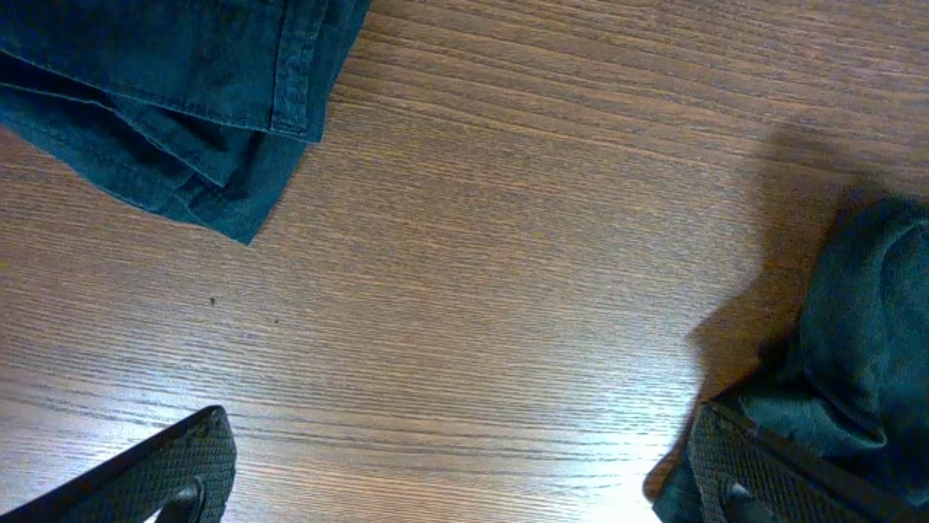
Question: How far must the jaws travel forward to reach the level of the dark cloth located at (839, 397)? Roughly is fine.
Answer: 9 centimeters from the fingertips.

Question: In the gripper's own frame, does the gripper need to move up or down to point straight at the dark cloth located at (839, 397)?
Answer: The gripper should go down.

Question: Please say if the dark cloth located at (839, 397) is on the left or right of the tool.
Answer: Right!

